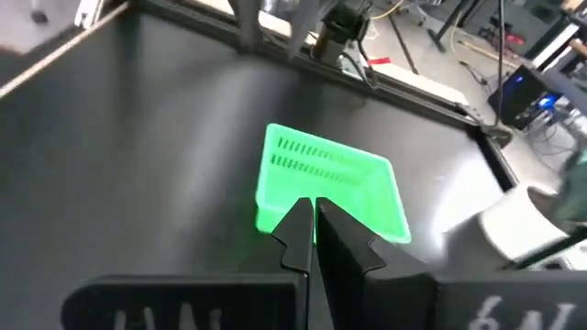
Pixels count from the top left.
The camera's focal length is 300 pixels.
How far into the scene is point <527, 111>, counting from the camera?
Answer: In camera coordinates, point <527, 111> has a depth of 297.1 centimetres.
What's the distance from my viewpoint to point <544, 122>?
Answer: Along the camera's viewing axis, point <544, 122> is 308.4 centimetres out.
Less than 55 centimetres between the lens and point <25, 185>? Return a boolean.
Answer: true
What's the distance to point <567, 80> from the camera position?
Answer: The range from the camera to point <567, 80> is 297.0 centimetres.
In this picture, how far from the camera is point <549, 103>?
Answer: The z-distance from the camera to point <549, 103> is 287.8 centimetres.
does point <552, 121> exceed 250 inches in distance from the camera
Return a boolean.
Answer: false
